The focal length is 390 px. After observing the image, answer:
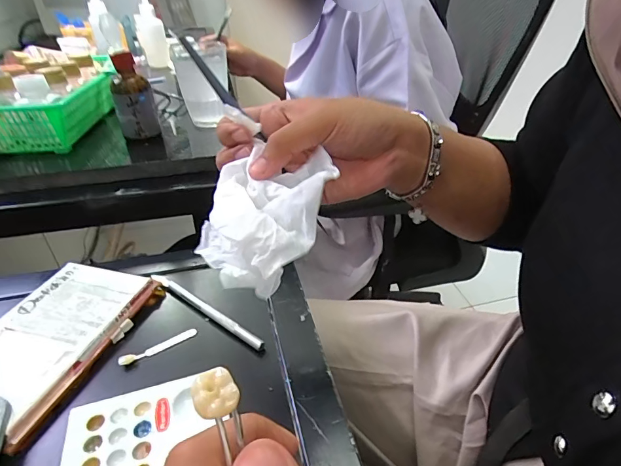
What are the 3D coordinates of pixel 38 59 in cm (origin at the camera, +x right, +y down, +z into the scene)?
(-36.4, -23.3, 54.0)

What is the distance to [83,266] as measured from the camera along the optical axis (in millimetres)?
360

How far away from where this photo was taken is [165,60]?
824mm

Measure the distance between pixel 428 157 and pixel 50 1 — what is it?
4.392ft

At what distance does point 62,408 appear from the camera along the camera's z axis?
261mm

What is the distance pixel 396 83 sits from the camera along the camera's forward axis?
1.772 feet

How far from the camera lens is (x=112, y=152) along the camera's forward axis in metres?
0.575

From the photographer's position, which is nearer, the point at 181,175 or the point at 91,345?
the point at 91,345

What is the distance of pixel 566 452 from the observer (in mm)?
197

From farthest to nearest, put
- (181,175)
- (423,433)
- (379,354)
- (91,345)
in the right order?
(181,175) > (379,354) > (423,433) > (91,345)

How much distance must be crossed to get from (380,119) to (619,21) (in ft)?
0.420

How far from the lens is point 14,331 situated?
0.986ft

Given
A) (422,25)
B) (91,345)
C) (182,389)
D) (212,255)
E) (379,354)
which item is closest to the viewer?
(212,255)

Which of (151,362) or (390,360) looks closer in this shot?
(151,362)

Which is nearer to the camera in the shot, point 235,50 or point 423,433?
point 423,433

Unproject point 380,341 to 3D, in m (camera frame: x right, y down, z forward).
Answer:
(0.072, 0.110, 0.393)

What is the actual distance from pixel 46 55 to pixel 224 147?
44.8 cm

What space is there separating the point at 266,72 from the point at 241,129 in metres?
0.658

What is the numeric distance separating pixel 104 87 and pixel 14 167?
0.515 feet

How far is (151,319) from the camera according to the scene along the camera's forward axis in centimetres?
33.0

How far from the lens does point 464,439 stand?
0.344 metres

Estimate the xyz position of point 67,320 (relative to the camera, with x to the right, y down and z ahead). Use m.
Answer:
(-0.186, 0.067, 0.308)

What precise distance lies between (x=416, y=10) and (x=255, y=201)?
46.2 centimetres
